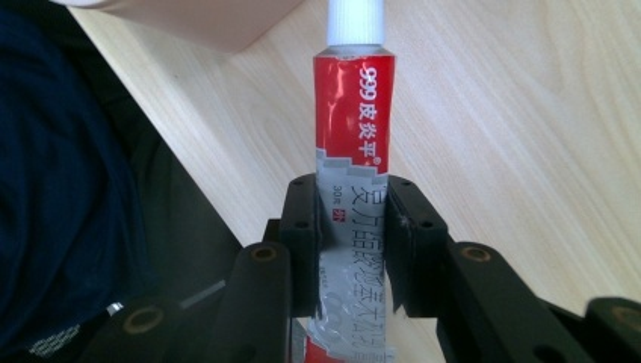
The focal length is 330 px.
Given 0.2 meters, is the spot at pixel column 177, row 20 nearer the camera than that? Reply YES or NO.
YES
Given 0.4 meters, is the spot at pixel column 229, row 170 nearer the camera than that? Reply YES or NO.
YES
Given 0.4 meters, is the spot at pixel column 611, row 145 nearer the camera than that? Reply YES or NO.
YES
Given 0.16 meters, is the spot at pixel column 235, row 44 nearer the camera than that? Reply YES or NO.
NO
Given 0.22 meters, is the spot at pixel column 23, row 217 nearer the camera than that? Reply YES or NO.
NO
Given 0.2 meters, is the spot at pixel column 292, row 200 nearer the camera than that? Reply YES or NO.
YES
